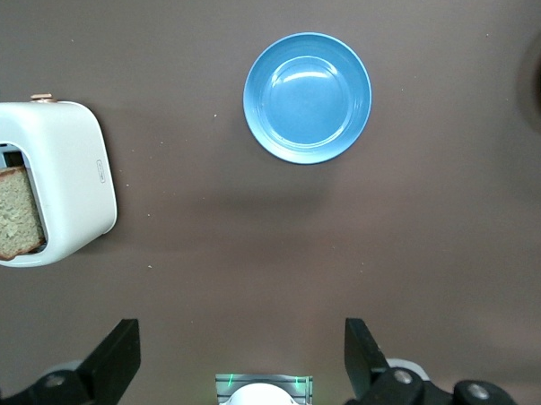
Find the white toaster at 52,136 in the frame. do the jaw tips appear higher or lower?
lower

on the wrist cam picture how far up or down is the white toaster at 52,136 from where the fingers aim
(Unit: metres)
0.112 m up

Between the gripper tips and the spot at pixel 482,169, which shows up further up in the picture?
the spot at pixel 482,169

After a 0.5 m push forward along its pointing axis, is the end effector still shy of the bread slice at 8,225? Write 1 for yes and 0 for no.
0

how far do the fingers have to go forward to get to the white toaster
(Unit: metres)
about 0.309 m

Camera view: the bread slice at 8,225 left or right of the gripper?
left

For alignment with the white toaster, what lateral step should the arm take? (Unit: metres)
0.277 m left

